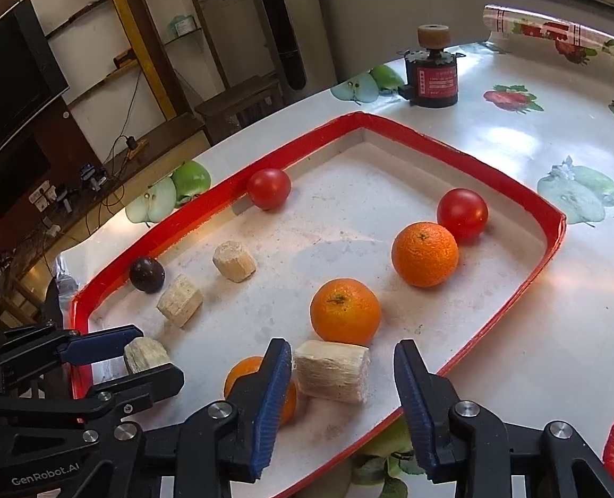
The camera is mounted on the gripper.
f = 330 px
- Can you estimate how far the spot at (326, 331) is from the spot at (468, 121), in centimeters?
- I'd say 26.4 cm.
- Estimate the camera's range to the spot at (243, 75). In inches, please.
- Its depth is about 74.7 in.
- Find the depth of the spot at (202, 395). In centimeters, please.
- About 16.7 cm.
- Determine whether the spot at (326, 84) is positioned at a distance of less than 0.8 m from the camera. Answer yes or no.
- no
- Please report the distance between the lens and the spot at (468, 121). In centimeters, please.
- Close to 28.5 cm.
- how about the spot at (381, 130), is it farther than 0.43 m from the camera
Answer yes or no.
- no
